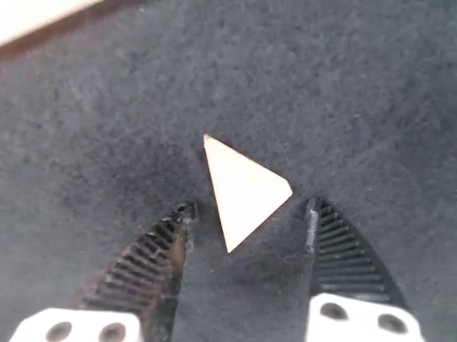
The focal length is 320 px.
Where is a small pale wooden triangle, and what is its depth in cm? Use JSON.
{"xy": [250, 192], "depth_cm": 11.5}
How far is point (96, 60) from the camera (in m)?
0.094
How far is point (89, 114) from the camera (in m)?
0.102
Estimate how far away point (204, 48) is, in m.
0.092
